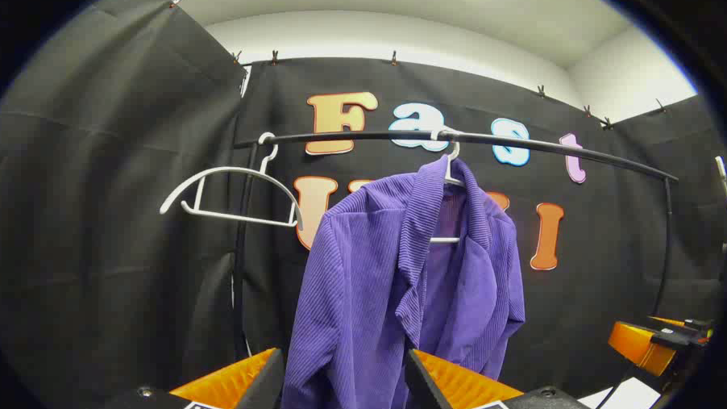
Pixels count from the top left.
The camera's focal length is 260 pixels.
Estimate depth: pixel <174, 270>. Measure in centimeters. roughly 60.0 cm
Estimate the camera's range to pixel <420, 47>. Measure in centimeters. roughly 100.4 cm
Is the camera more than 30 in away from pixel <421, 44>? yes
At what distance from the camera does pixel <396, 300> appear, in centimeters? roughly 28.2 cm
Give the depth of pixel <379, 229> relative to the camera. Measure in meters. roughly 0.278 m
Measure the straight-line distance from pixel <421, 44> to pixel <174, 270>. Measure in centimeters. roughly 145.7 cm
